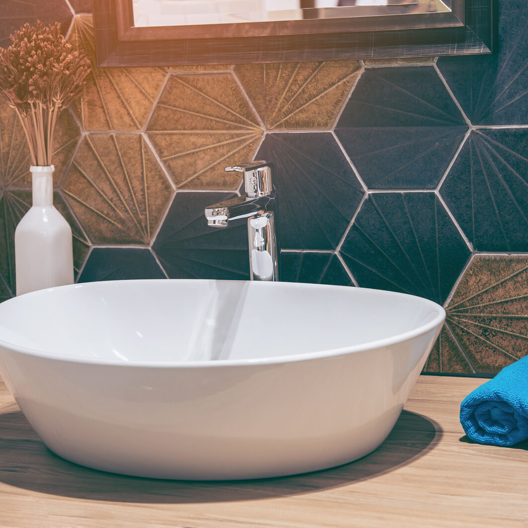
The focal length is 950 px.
I want to know how far the chrome faucet is from the camera. Measure in metres. Just the number. Answer: 1.30
Depth reading at the white ceramic vase near (43, 239)? Measure in metres. Just the number. Answer: 1.37
What depth does the camera see the faucet lever handle at? Measure in metres. Just the number. Answer: 1.28
Is distance camera to the gold hexagonal tile near (299, 91) smaller than 0.8m? Return a boolean. Answer: false
Checking: how far is the spot at (425, 228) from my camera right now? Measure in metres. Just the number. Answer: 1.34
